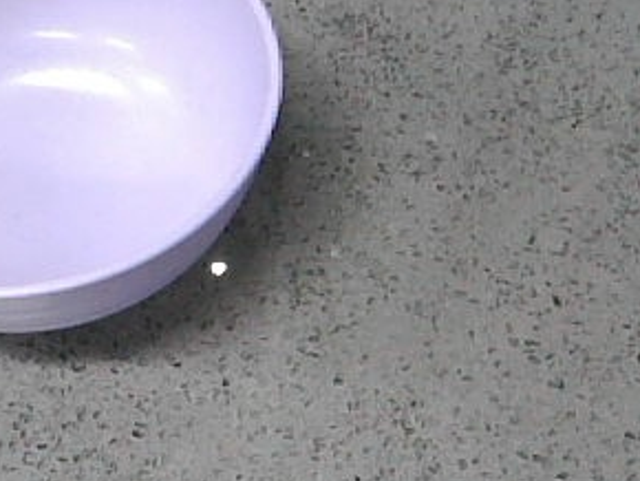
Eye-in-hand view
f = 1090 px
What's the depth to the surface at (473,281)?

Maybe 31 cm.

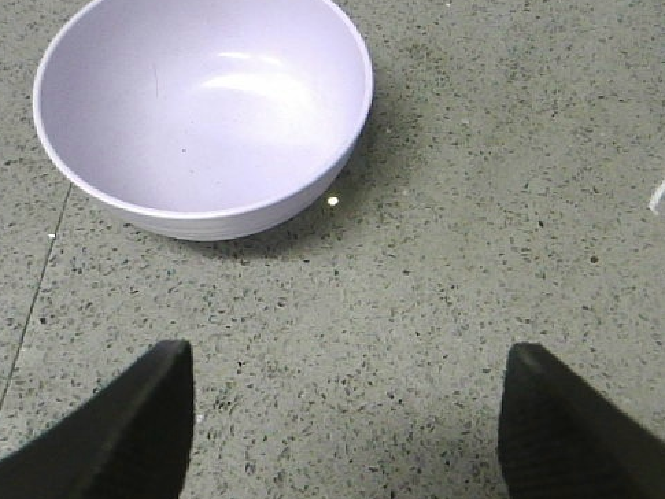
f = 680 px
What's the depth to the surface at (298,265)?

Maybe 29 cm.

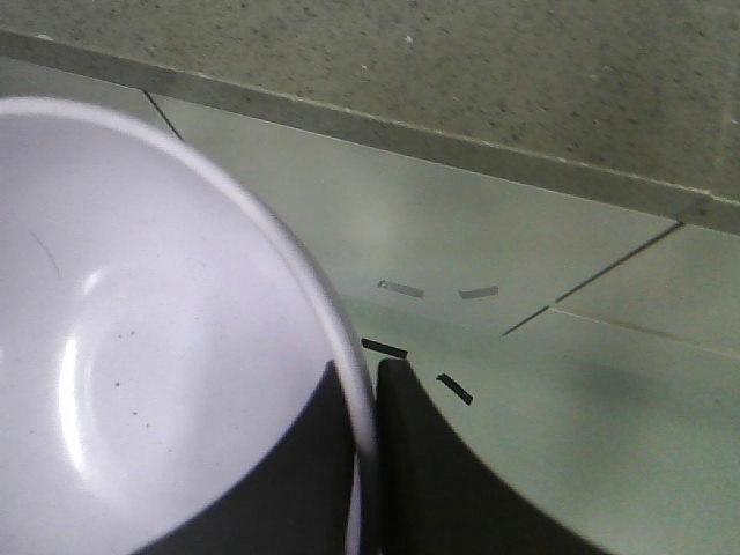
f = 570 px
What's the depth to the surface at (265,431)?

Maybe 15 cm.

